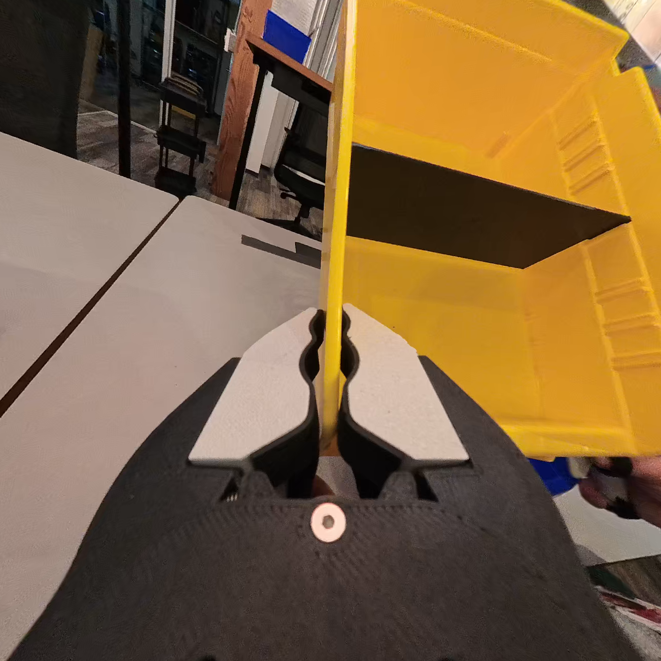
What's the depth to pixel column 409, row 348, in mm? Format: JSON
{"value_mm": 97}
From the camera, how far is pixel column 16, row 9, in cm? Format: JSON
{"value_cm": 62.8}
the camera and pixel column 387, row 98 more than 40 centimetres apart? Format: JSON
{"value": false}
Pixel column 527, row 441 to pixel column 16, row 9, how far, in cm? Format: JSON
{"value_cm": 123.3}
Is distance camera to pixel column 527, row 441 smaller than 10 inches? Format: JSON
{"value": true}
